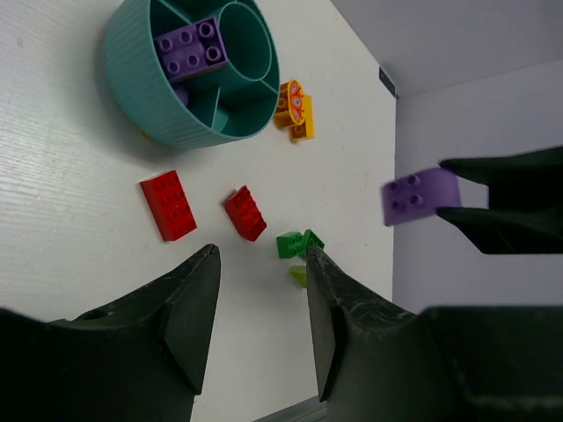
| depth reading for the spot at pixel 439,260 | 82 centimeters |
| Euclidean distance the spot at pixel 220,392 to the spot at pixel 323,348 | 35 centimeters |
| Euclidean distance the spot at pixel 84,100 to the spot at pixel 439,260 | 79 centimeters |
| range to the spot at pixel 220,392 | 40 centimeters |
